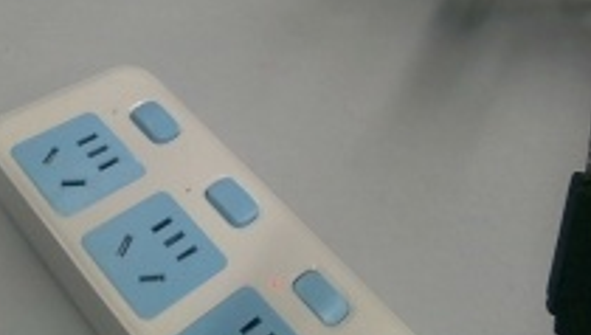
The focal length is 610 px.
Work out how far the power strip at (215, 271) is from the camera's viewpoint.
Answer:
about 7 inches
Estimate depth: the point at (426, 156).
Answer:
about 11 inches
Let me check the distance from the point at (294, 144) to the point at (420, 4).
Answer:
about 6 inches
Check: the point at (420, 4) nearer than 11 inches to camera?
Answer:
no
Which is closest to the camera between the point at (294, 144) and the point at (102, 99)?
Answer:
the point at (102, 99)
Say the depth of the point at (561, 173).
Answer:
about 12 inches
